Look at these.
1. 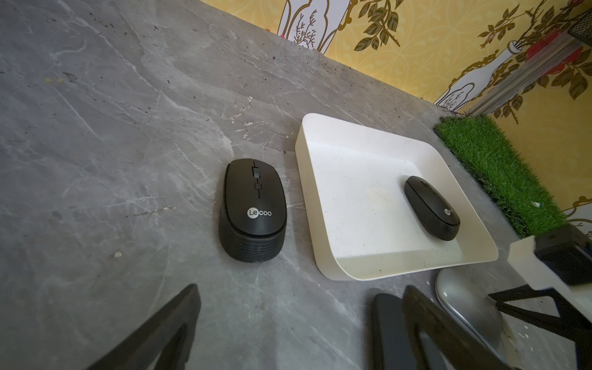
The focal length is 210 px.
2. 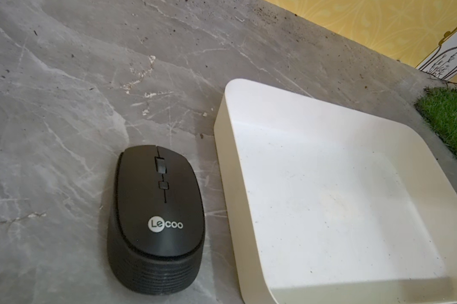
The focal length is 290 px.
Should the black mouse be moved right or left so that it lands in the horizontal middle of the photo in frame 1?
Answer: Left
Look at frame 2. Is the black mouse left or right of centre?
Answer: Left
